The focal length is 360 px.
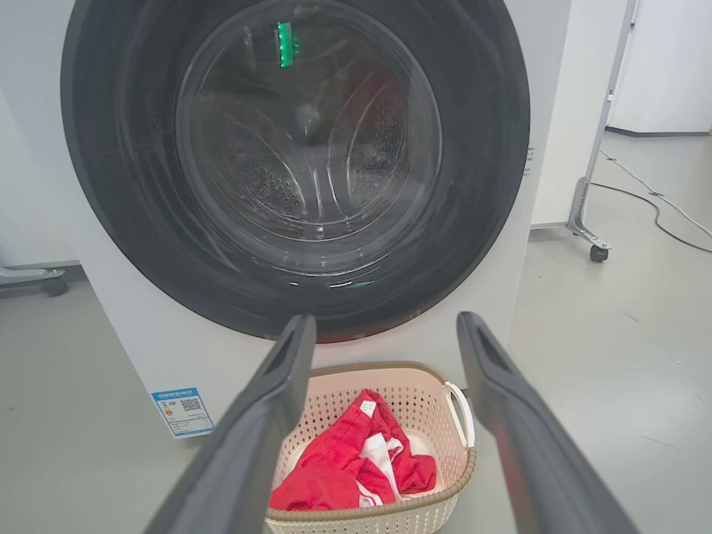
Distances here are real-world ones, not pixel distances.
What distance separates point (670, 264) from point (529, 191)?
979mm

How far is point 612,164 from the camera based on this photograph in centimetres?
211.2

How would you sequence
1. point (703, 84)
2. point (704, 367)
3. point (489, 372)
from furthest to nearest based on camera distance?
point (703, 84) → point (704, 367) → point (489, 372)

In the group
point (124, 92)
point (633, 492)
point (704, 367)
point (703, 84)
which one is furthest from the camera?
point (703, 84)

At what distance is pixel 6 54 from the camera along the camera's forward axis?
0.349 meters

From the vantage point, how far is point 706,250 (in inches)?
45.35

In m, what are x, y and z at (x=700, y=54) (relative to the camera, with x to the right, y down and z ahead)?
(2.581, -1.612, 2.520)

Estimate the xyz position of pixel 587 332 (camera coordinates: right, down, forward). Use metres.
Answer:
(0.552, 0.157, 0.818)

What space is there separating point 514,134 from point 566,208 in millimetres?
961

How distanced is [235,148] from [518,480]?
1.503 feet

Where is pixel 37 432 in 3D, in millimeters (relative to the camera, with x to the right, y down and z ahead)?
(-584, 302, 662)

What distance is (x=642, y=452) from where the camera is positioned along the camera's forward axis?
54.6 cm

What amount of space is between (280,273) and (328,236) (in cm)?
8.5

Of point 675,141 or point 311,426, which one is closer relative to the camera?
point 311,426

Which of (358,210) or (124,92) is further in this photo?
(358,210)

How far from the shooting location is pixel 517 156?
0.402 m

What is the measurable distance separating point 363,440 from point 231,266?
0.303m

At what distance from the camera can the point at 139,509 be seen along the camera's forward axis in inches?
20.74

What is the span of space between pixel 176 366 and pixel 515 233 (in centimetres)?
52.1

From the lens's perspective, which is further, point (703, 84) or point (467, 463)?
point (703, 84)

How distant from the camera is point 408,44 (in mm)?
368

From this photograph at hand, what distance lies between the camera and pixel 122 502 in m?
0.537

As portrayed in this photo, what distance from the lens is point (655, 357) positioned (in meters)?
0.734
